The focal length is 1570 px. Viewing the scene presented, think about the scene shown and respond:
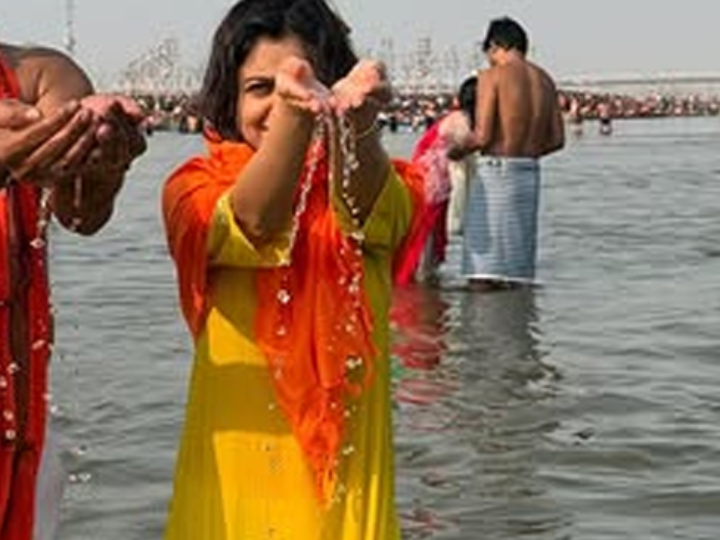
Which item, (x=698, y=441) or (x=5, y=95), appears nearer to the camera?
(x=5, y=95)

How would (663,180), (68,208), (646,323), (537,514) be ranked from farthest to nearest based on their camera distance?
(663,180), (646,323), (537,514), (68,208)

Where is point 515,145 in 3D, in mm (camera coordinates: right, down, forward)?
(1049, -845, 10856)

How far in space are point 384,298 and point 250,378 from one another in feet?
1.10

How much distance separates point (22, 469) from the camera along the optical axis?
292cm

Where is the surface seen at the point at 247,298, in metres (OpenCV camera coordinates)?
(-0.23, 0.06, 3.17)

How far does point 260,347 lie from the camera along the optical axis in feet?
10.4

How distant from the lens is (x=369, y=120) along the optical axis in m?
2.85

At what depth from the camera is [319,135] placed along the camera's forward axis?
309 centimetres

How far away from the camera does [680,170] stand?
30980 millimetres

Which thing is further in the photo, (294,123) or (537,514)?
(537,514)

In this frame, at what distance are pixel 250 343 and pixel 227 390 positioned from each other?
109mm

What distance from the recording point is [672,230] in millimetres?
16815

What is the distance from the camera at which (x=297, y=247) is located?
316 centimetres

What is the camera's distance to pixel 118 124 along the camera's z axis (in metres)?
2.53

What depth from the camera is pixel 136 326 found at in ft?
33.3

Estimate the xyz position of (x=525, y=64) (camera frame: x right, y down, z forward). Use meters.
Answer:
(1.11, -1.39, 10.80)

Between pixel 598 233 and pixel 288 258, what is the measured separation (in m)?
13.8

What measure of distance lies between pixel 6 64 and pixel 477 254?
8.59 meters

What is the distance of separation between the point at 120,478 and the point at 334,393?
3.06m

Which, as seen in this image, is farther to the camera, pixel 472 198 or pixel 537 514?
pixel 472 198

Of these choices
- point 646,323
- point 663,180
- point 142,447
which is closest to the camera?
point 142,447

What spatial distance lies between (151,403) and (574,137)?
53.6m
